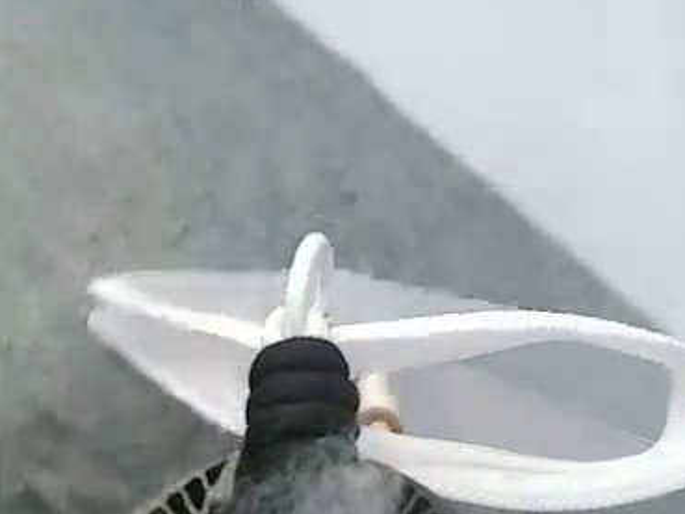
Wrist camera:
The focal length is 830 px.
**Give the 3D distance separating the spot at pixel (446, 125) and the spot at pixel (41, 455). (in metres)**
0.321m.

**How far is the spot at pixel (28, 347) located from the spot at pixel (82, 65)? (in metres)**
0.190m.

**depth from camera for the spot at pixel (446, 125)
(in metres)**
0.521m.

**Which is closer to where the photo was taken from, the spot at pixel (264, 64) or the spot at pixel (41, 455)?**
The spot at pixel (41, 455).

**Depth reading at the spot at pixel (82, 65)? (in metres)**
0.455m.

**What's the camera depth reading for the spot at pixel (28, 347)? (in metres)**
0.324m.

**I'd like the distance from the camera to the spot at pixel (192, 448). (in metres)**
0.317m.

